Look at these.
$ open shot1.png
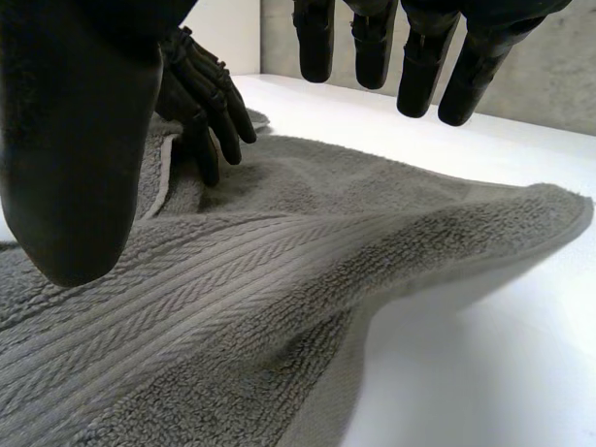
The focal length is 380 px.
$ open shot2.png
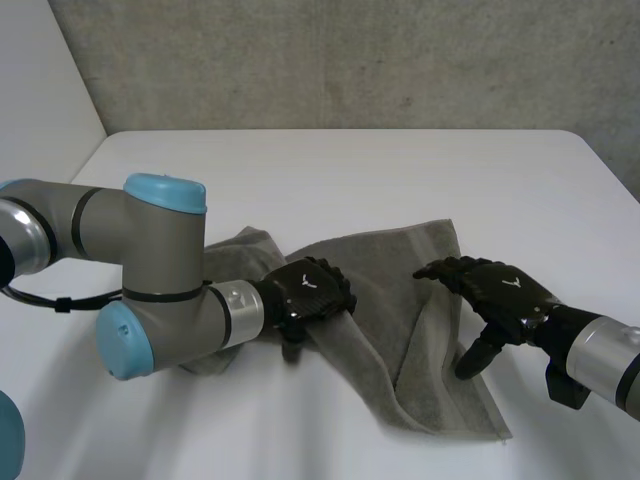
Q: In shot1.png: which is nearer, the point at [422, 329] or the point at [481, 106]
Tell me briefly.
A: Looks like the point at [422, 329].
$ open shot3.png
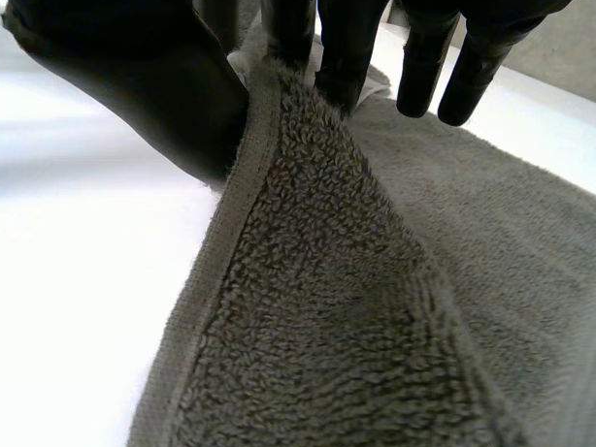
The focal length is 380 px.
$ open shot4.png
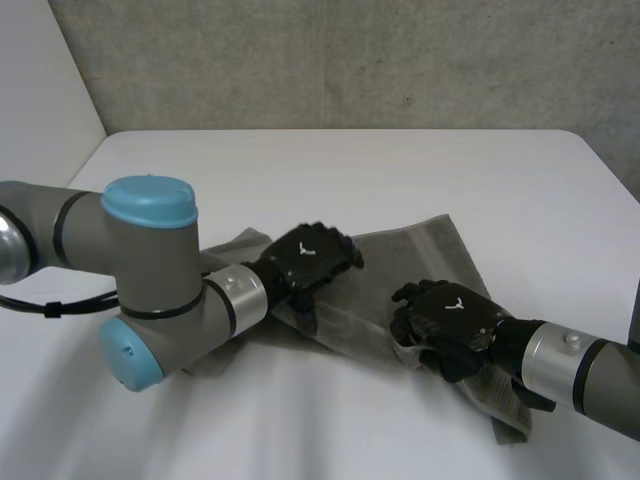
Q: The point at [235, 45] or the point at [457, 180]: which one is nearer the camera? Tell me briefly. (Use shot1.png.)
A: The point at [457, 180] is nearer.
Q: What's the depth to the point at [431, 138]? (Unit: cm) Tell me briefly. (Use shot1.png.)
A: Somewhere near 51.4 centimeters.
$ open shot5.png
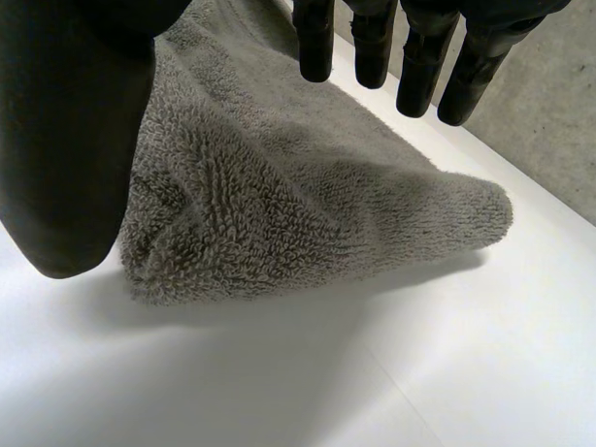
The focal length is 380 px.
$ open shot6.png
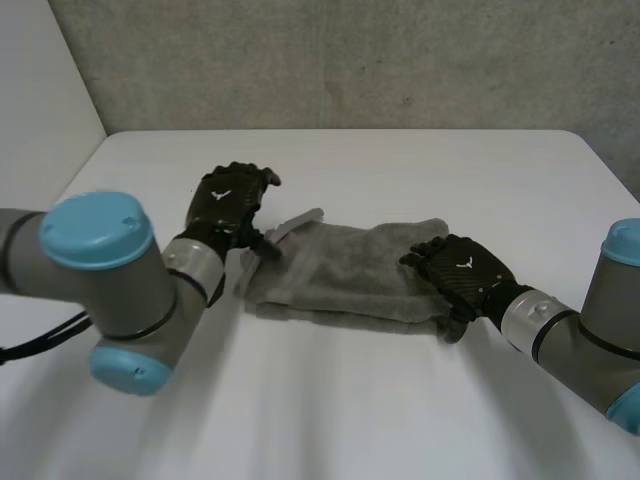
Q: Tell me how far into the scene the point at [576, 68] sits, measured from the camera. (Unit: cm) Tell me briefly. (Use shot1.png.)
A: It's roughly 57.5 centimeters from the lens.
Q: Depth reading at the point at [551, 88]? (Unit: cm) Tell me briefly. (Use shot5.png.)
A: The camera is 54.9 centimeters from the point at [551, 88].
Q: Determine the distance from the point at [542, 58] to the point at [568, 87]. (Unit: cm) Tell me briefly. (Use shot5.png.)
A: Just about 5.8 centimeters.
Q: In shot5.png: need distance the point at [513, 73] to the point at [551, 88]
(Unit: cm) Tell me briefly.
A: It comes to 6.0 centimeters.
